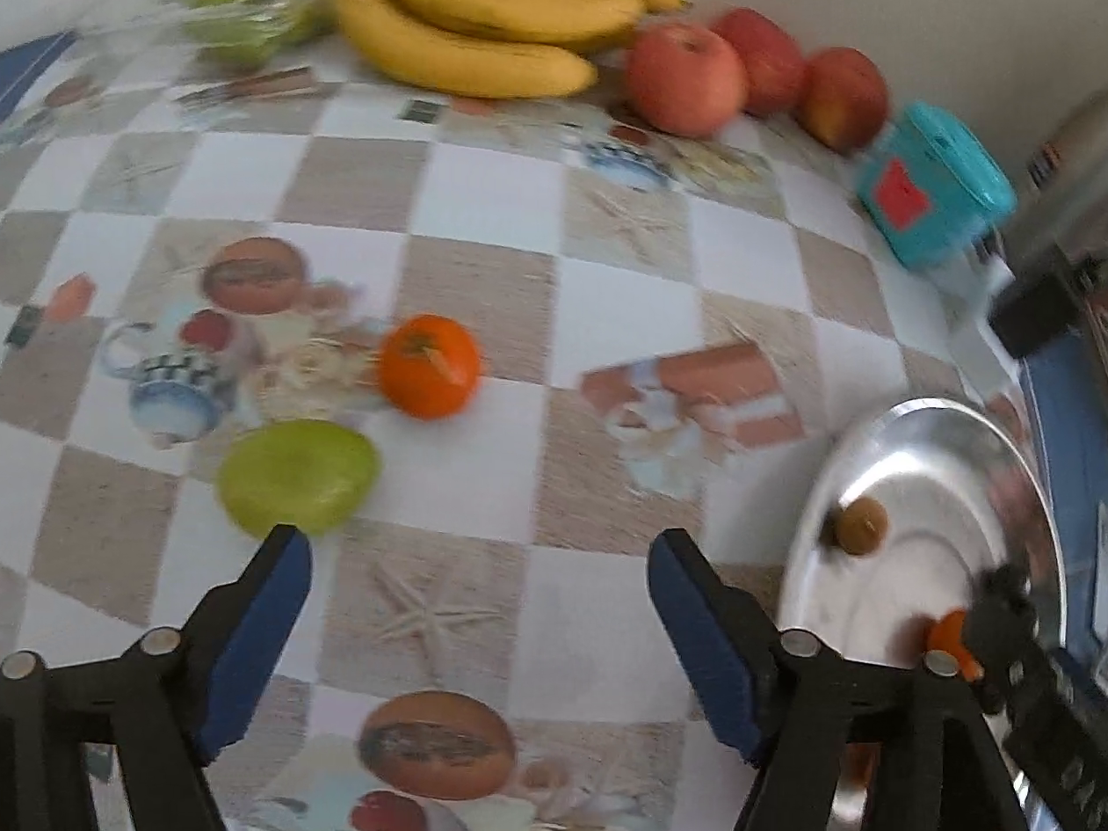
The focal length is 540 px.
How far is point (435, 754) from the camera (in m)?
0.151
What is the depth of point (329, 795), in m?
0.140
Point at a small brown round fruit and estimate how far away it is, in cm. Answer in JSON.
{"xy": [862, 527], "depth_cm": 17.1}
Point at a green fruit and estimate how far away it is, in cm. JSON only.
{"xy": [306, 471], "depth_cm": 15.7}
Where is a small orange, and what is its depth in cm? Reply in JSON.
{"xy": [428, 360], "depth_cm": 17.6}
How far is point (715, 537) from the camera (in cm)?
18.8
